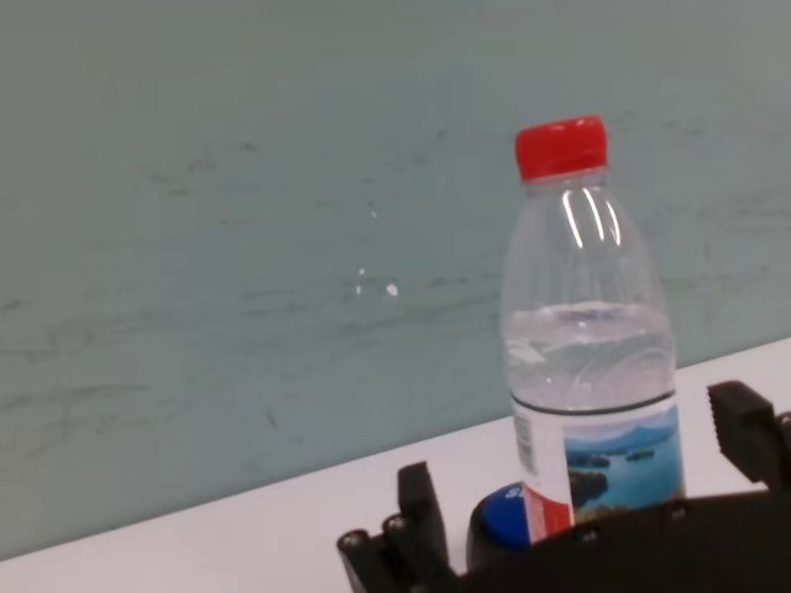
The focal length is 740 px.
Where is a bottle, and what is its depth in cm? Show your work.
Pixel: (588, 352)
Endpoints: (502, 338), (665, 313)
Size in the image = √((665 − 502)² + (338 − 313)²) = 165 px
Real size ≈ 6.0 cm
Distance from the camera = focal length × real size ÷ size in the image = 740 × 6.0 ÷ 165 = 26.9 cm
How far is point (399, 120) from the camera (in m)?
0.531
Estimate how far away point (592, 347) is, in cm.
26.1
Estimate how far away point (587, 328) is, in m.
0.262
